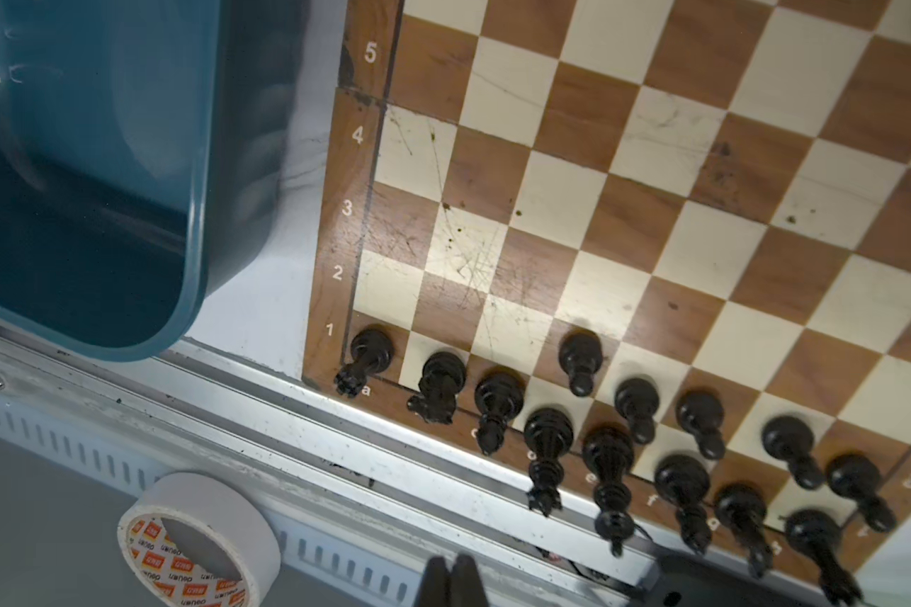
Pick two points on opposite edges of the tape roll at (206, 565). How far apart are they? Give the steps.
Physical span ≈ 8.7 cm
Edge pixels: (141, 496), (262, 599)
Apparent span = √((262 - 141)² + (599 - 496)²) = 159 px
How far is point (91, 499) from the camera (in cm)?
32.2
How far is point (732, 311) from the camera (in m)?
0.159
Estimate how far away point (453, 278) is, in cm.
17.9
